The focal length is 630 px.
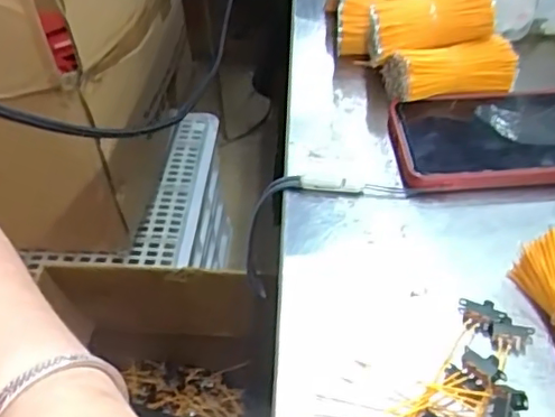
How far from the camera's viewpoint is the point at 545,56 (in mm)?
491

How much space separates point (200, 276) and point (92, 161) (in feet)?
0.624

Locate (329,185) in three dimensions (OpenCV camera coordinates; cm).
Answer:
(3.0, -1.4, 36.9)

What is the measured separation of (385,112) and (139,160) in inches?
19.43

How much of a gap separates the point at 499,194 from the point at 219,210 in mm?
843

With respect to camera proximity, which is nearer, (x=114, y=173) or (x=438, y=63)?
(x=438, y=63)

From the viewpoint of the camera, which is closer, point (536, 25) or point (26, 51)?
point (536, 25)

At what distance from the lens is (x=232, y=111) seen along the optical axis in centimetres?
178.8

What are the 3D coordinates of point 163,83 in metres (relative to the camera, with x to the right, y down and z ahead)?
(-0.167, -0.183, 0.923)

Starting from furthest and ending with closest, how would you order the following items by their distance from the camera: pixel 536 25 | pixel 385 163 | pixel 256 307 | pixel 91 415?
pixel 256 307 > pixel 536 25 > pixel 385 163 > pixel 91 415

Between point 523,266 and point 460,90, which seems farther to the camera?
point 460,90

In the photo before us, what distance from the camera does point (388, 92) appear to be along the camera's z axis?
1.384ft

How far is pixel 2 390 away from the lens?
0.715ft

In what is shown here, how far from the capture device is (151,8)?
81.8 cm

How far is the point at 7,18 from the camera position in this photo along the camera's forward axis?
1.975 feet

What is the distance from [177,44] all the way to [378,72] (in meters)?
0.605

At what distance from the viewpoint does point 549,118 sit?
509 mm

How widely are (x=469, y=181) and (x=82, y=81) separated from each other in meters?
0.484

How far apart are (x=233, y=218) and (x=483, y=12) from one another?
38.04 inches

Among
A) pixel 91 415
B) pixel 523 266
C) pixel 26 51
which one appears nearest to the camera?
pixel 91 415

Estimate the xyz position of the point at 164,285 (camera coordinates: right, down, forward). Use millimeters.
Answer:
(-141, 95, 789)

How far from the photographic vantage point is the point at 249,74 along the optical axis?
1.705m

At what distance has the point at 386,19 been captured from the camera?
411 mm
